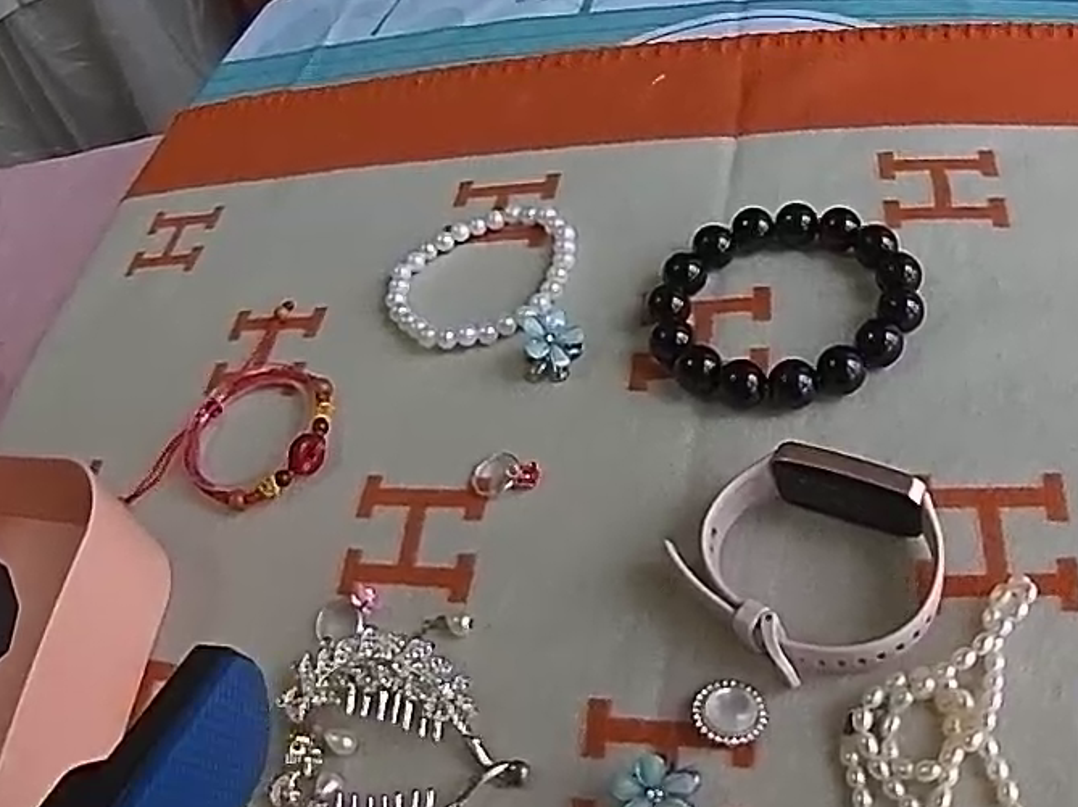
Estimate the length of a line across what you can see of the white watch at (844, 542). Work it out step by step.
True size ≈ 6.1 cm
Opposite edges: (745, 640), (913, 475)
Size in pixels = √((913 - 745)² + (640 - 475)²) = 235 px
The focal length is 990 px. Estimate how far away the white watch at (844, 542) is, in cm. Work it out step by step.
Distance = focal length × true size / size in pixels = 990 × 6.1 / 235 = 25.7 cm
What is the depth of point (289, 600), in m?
0.29
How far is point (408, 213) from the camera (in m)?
0.40
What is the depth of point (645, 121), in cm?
41.2
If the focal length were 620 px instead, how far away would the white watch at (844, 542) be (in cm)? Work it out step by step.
Distance = focal length × true size / size in pixels = 620 × 6.1 / 235 = 16.1 cm
